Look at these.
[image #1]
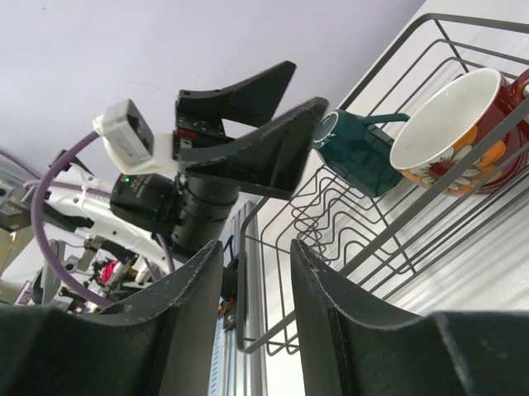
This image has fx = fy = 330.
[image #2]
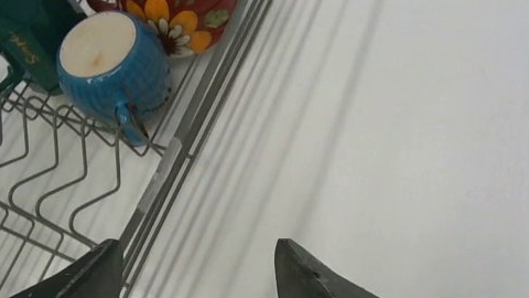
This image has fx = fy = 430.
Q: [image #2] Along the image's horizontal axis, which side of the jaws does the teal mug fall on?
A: Left.
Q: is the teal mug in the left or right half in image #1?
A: Right.
